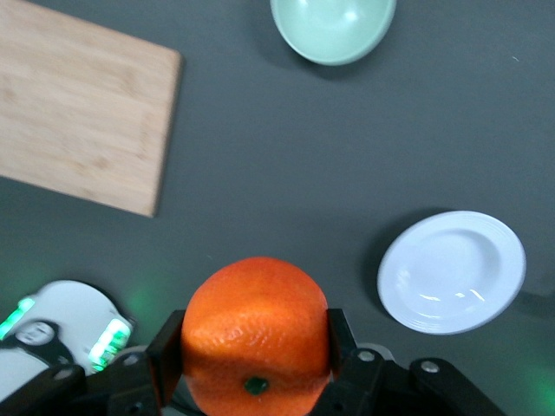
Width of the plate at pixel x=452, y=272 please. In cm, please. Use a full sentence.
The breadth of the plate at pixel x=452, y=272 is about 22.5 centimetres.
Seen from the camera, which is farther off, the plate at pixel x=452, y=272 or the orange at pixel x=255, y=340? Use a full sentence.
Of the pair the plate at pixel x=452, y=272 and the orange at pixel x=255, y=340, the one farther out is the plate.
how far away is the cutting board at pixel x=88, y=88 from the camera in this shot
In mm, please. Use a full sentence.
The distance between the lens and the cutting board at pixel x=88, y=88 is 445 millimetres.
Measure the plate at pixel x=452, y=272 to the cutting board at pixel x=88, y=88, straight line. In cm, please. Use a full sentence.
The direct distance between the plate at pixel x=452, y=272 and the cutting board at pixel x=88, y=88 works out to 60.4 centimetres.
